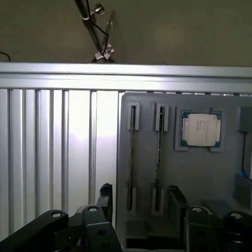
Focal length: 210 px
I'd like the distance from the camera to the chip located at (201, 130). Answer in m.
About 0.269m

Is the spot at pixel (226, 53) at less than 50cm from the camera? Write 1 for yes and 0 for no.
0

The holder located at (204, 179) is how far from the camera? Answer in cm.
About 28.5cm

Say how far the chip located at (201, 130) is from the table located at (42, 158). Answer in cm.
About 22.2cm

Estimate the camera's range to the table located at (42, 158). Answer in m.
About 0.290m

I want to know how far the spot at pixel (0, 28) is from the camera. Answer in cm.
About 107.3cm

